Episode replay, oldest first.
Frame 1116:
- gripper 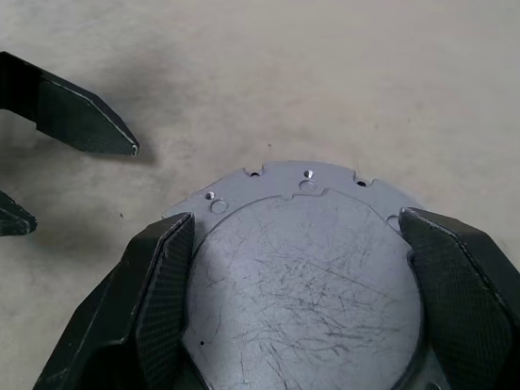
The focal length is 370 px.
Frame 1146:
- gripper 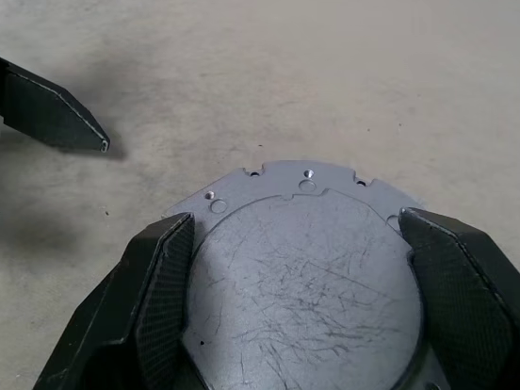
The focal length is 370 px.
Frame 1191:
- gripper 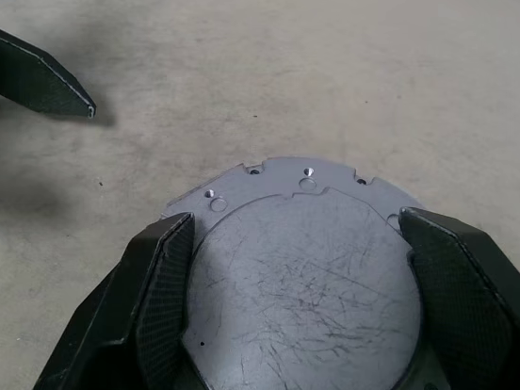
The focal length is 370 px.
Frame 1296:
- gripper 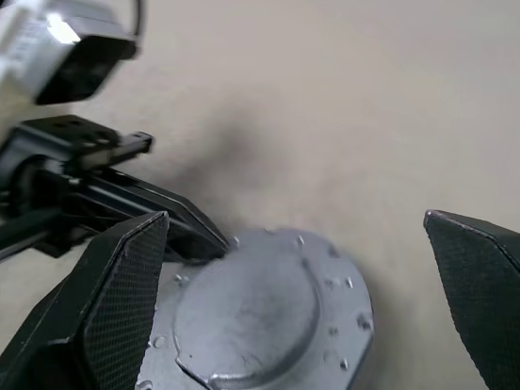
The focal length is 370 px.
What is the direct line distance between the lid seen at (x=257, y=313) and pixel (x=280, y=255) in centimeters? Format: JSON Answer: {"value_cm": 2.8}
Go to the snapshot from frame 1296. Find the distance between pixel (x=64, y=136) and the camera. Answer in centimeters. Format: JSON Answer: {"value_cm": 15.2}
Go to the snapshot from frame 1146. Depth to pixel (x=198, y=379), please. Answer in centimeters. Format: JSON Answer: {"value_cm": 7.9}
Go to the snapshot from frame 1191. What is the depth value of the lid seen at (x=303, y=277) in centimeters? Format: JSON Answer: {"value_cm": 9.1}
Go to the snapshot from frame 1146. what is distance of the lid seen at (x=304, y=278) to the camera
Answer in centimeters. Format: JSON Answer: {"value_cm": 9.2}
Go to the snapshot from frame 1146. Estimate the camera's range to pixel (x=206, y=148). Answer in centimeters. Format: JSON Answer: {"value_cm": 17.1}
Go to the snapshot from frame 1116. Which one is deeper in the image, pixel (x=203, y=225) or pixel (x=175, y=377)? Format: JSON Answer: {"value": "pixel (x=203, y=225)"}
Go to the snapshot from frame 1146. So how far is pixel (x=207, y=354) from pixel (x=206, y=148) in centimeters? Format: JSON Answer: {"value_cm": 10.7}
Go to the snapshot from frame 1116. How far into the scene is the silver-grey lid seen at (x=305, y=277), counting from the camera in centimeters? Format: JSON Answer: {"value_cm": 9.3}
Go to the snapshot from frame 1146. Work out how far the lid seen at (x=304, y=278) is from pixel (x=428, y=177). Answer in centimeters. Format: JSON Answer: {"value_cm": 9.9}
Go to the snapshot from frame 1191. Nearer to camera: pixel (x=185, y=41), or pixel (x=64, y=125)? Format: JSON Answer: {"value": "pixel (x=64, y=125)"}
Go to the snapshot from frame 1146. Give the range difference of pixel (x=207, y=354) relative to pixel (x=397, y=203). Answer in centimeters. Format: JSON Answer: {"value_cm": -2.6}
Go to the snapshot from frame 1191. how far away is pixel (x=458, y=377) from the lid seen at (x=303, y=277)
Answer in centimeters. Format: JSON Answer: {"value_cm": 3.7}
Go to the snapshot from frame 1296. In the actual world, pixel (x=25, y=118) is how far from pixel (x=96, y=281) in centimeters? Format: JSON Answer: {"value_cm": 12.2}
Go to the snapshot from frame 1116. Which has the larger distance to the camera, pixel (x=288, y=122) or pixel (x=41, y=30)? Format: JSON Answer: {"value": "pixel (x=41, y=30)"}
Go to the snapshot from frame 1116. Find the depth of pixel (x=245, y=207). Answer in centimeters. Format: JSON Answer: {"value_cm": 10.6}
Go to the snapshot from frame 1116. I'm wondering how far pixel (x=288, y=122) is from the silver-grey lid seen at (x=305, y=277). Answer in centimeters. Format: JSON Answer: {"value_cm": 11.4}
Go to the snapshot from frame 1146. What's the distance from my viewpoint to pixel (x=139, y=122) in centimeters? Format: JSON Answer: {"value_cm": 18.1}
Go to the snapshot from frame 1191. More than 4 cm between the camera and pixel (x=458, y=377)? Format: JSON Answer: {"value": true}
